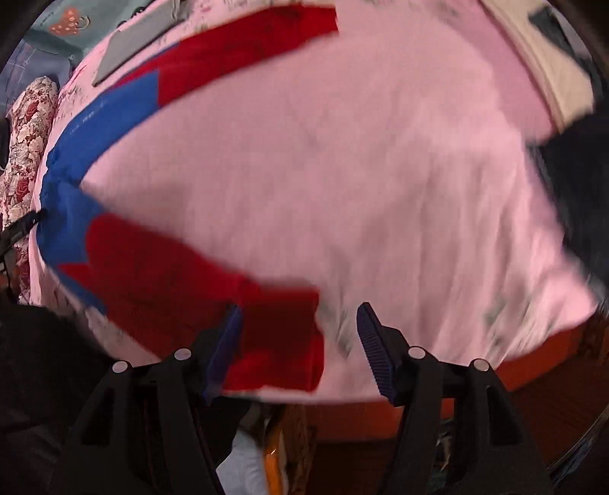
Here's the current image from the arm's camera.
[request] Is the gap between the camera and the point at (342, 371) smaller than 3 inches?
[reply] No
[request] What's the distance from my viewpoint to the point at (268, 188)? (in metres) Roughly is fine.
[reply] About 0.19 metres from the camera.
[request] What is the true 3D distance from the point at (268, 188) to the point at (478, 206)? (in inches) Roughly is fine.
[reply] 8 inches
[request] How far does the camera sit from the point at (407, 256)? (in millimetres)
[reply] It's roughly 160 millimetres from the lens.
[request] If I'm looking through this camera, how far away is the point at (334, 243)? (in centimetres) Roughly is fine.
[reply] Somewhere near 17 centimetres.
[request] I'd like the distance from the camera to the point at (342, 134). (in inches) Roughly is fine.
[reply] 7 inches, roughly.
